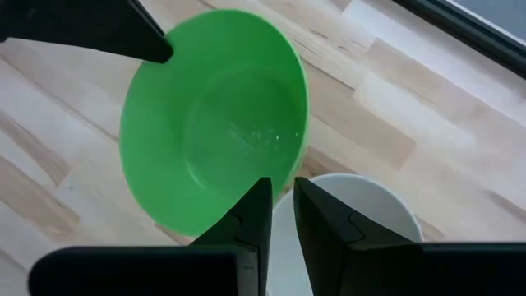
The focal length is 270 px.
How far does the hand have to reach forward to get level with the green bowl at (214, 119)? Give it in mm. Looks like 82 millimetres.
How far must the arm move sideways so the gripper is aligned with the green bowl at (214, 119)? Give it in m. My estimate is 0.043 metres left.
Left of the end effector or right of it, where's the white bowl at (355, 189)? Confirmed: right.
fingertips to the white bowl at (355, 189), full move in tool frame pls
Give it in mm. Move the gripper 80 millimetres right, 74 millimetres down and 133 millimetres forward.
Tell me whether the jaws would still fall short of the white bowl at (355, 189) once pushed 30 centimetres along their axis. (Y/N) N
